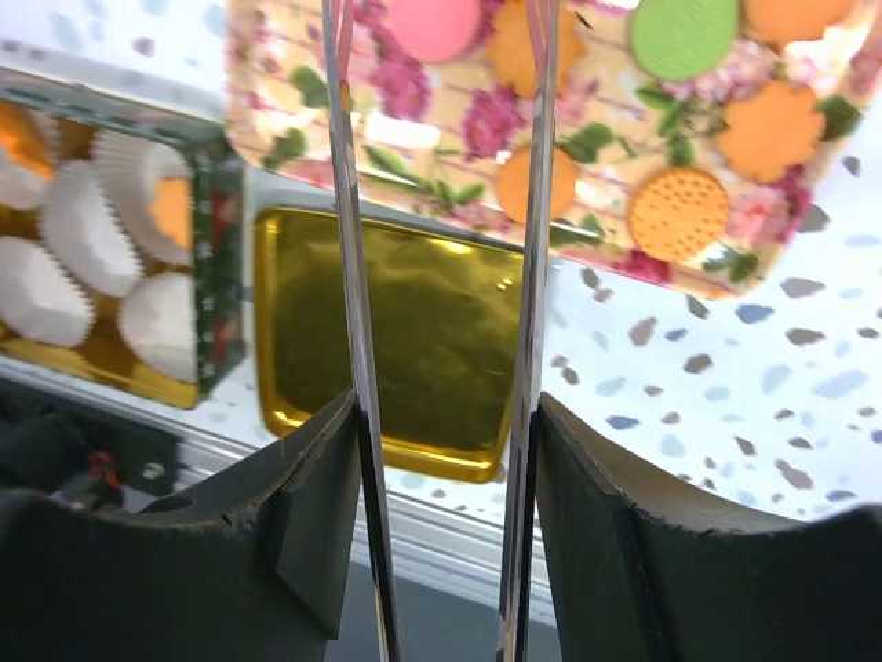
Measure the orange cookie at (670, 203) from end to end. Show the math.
Physical size ≈ 4.5 cm
Endpoints: (652, 178), (703, 247)
Size in the image = √((703 − 652)² + (247 − 178)²) = 86 px
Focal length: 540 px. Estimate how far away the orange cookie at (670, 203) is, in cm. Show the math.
Distance from the camera = focal length × physical size / size in the image = 540 × 4.5 / 86 = 28.3 cm
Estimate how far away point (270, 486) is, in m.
0.08
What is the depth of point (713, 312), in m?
0.30
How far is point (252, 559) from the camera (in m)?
0.07
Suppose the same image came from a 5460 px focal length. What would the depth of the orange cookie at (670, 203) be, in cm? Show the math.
Distance from the camera = focal length × physical size / size in the image = 5460 × 4.5 / 86 = 285.7 cm
